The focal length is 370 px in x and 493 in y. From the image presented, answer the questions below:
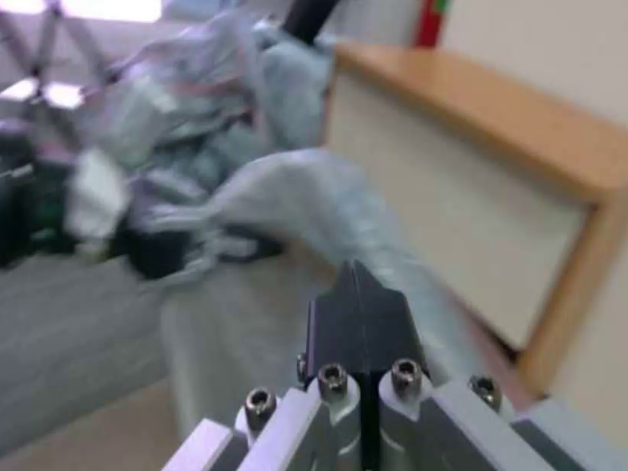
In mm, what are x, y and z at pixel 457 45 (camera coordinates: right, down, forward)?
(296, -294, 760)

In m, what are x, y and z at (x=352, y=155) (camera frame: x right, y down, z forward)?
(0.059, -0.092, 0.573)

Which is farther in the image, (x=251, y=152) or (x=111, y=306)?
(x=251, y=152)

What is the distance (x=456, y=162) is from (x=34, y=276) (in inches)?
30.08

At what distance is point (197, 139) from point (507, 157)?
776 millimetres

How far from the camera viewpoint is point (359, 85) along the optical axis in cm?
53.2

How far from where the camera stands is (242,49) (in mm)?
1083

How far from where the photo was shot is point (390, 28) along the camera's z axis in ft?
3.72

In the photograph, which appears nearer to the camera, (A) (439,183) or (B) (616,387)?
(A) (439,183)

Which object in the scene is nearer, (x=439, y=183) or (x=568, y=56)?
(x=439, y=183)

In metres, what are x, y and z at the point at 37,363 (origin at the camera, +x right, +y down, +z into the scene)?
(-0.434, 0.152, 0.588)

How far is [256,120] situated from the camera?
1.06 m

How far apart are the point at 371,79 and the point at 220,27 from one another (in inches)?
29.07

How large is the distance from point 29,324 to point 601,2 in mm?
1017

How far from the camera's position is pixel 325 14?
1572 mm

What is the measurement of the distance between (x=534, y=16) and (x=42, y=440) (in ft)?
3.02

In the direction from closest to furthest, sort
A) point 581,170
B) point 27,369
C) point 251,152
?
point 581,170, point 27,369, point 251,152

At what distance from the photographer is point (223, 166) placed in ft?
3.13

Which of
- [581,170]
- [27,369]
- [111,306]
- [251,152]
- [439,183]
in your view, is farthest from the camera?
[251,152]

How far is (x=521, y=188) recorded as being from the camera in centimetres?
39.0

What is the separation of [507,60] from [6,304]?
965mm

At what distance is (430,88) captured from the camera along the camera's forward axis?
468 mm

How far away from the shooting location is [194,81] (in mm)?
975
